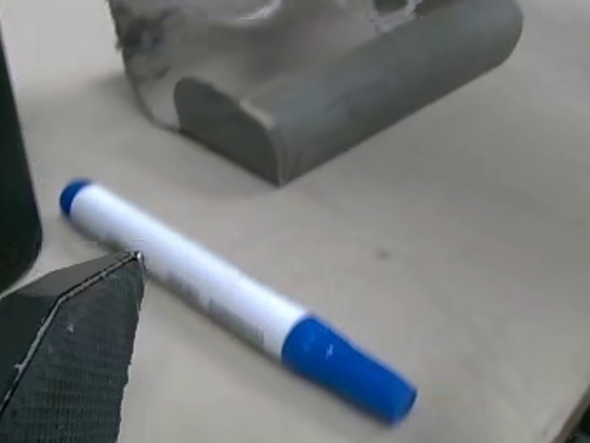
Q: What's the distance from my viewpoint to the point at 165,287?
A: Roughly 18.5 centimetres
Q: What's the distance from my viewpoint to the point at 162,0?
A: Roughly 24.9 centimetres
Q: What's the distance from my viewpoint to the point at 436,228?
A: Roughly 20.6 centimetres
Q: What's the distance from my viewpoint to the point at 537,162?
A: Roughly 23.7 centimetres
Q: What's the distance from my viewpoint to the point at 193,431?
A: Roughly 14.7 centimetres
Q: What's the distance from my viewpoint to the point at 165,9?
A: Roughly 24.9 centimetres
